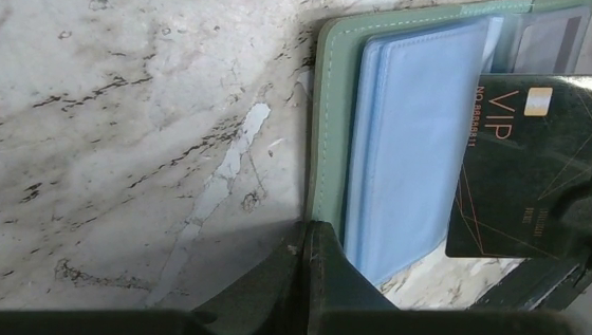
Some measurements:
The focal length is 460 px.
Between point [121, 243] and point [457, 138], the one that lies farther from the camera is point [457, 138].
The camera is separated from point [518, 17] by 165 mm.
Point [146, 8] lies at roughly 97 mm from the camera.
